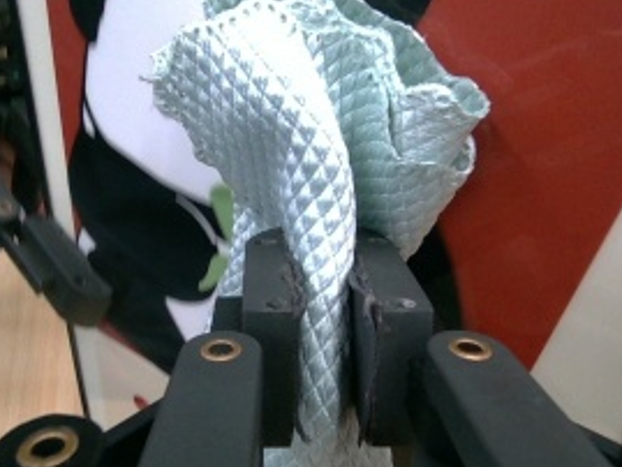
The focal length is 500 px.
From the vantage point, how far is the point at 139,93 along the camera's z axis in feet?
0.40

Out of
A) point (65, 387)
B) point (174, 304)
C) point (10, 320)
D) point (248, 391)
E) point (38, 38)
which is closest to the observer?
point (248, 391)

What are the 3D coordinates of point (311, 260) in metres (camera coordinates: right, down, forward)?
(0.000, 0.005, 0.085)

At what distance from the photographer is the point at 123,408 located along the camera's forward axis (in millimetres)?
186

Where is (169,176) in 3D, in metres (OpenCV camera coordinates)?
(-0.037, -0.015, 0.128)

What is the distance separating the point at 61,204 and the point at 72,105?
0.03 meters

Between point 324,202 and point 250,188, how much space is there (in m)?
0.02

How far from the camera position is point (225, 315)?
8.3cm

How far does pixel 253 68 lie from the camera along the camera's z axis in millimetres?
78

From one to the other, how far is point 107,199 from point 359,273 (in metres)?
0.09

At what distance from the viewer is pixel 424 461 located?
0.242ft

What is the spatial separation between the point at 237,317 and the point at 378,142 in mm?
37

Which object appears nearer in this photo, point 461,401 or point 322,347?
point 461,401

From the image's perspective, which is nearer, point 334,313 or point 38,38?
point 334,313

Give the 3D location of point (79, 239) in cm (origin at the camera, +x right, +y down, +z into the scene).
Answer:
(-7.2, 0.2, 15.1)

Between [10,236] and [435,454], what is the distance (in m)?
0.15

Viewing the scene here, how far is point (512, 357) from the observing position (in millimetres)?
71

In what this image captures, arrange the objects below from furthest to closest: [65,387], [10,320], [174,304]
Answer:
[10,320] → [65,387] → [174,304]

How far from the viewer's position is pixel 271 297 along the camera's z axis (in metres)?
0.08

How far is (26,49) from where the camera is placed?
125 mm

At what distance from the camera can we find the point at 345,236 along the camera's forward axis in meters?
0.09

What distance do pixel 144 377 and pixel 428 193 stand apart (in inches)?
5.01

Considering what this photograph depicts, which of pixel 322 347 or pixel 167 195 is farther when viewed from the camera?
pixel 167 195
